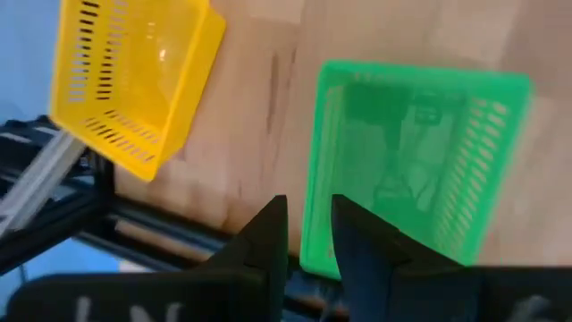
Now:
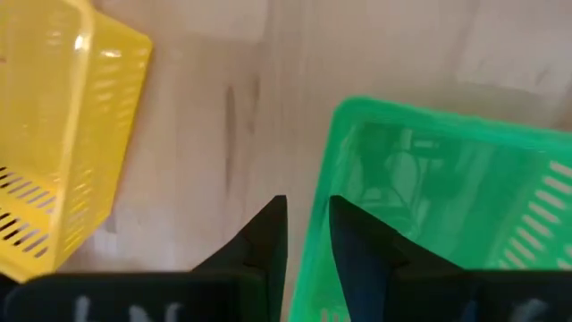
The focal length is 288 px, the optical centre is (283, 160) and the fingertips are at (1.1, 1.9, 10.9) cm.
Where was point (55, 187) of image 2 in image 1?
[159, 128]
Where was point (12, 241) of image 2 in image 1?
[129, 152]
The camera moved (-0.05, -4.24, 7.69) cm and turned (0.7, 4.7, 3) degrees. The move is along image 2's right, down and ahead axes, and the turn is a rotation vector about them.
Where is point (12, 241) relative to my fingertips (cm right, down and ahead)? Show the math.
In image 1: (129, 152)
Lens distortion: small
Corrected for the turn = (129, 152) rotated by (-0.7, -4.7, -3) degrees = (97, 164)
Shift in x = 97 − 12 = 85 px
Pixels from centre = 97 − 283 = -186 px
Depth = (focal length × move right − pixels from centre × move ahead) / shift = (288 × (-0.05) − (-186) × 7.69) / 85 = (-14.4 − (-1430.34)) / 85 = 1415.94 / 85 = 16.7 cm
Right of the camera ≈ -16.0 cm
Down from the camera ≈ 4.7 cm
Offset = (right, down, depth) − fingertips = (-16.0, 4.7, 16.7) − (1.1, 1.9, 10.9) = (-17.1, 2.8, 5.8) cm
Between the fingers? no
